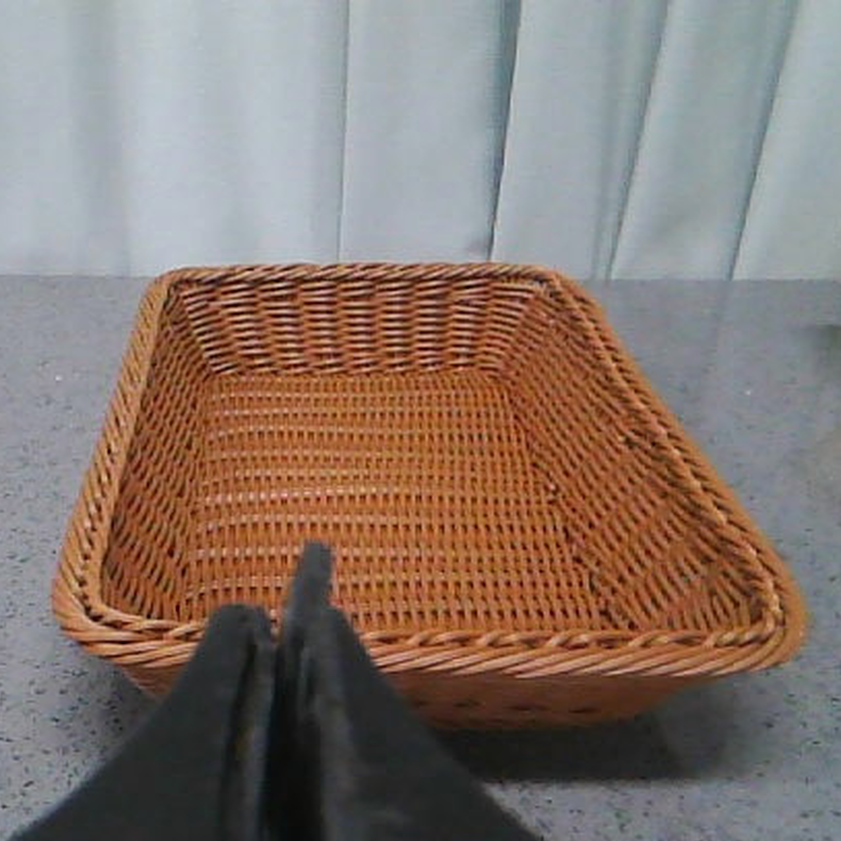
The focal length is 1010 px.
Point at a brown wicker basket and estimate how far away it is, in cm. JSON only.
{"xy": [432, 651], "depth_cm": 30.3}
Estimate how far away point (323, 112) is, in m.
0.710
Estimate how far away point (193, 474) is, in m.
0.491
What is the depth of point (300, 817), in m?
0.087
